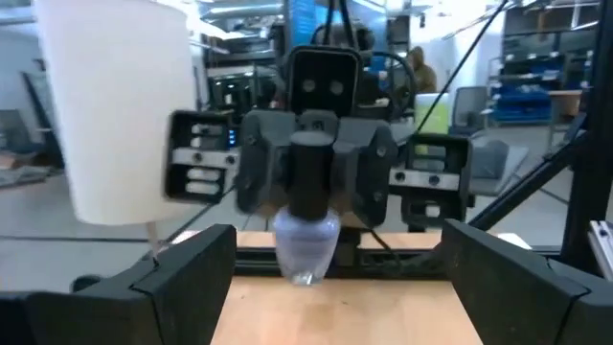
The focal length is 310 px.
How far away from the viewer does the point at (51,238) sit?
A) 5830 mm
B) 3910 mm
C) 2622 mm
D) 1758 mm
C
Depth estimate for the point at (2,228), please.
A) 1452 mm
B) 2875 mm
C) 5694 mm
B
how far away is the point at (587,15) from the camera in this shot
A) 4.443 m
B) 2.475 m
A
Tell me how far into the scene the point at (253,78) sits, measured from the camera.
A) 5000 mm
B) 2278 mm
A
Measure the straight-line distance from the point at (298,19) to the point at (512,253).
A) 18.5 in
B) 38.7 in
B
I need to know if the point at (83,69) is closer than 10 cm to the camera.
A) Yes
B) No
B
